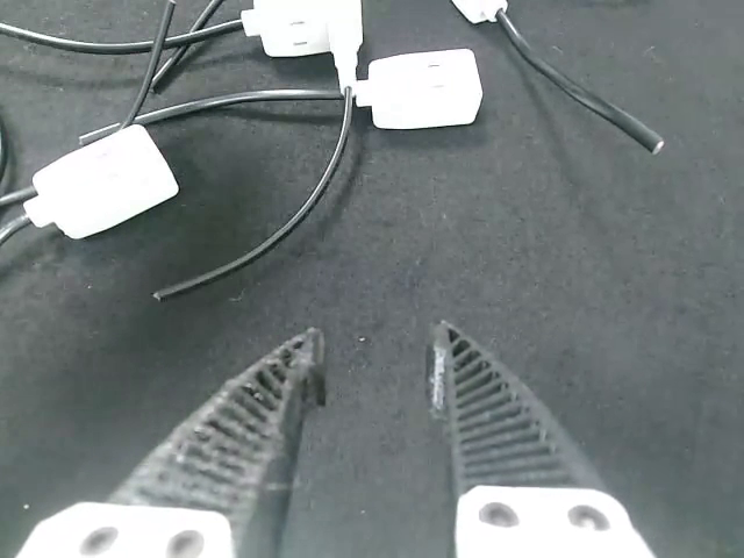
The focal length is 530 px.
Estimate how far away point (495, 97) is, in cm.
25.6
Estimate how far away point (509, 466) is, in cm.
8.8
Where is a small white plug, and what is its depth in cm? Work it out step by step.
Position in the image: (117, 177)
Opposite edges: (31, 220), (161, 155)
Apparent span = √((161 - 31)² + (220 - 155)²) = 145 px
Real span ≈ 5.6 cm
Distance from the camera = focal length × real span / apparent span = 530 × 5.6 / 145 = 20.5 cm
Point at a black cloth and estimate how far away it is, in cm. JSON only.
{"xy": [582, 252], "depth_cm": 22.8}
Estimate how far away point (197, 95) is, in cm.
25.0
